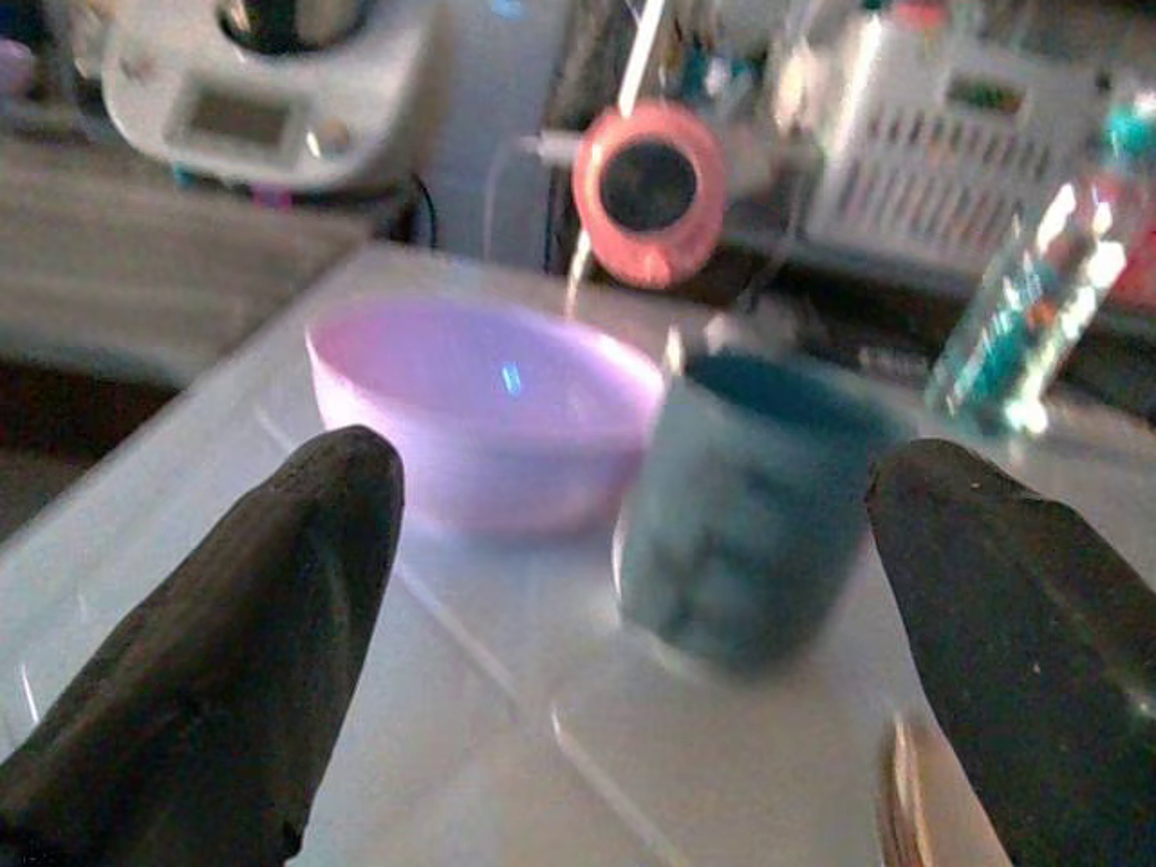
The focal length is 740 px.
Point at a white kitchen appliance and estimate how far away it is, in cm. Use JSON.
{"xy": [311, 121], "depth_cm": 67.5}
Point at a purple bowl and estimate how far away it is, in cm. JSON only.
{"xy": [528, 468], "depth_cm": 23.0}
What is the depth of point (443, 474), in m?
0.23
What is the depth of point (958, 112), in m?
0.64
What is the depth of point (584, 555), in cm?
25.9
